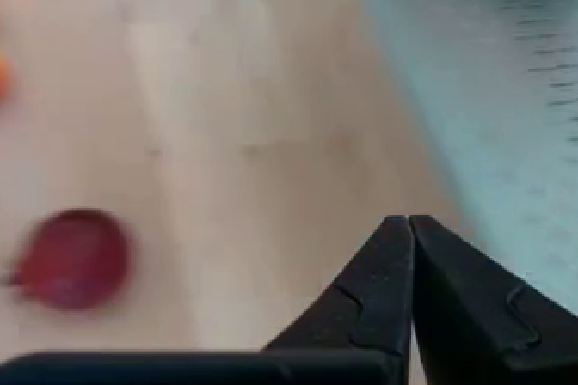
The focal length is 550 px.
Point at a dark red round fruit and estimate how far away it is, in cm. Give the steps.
Pixel: (67, 275)
Opposite edges: (53, 306), (101, 210)
Span in the image = √((101 - 53)² + (306 - 210)²) = 107 px
True span ≈ 4.5 cm
Depth = focal length × true span / span in the image = 550 × 4.5 / 107 = 23.1 cm
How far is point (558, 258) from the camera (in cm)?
17.4
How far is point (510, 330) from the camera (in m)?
0.061
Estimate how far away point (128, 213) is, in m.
0.293
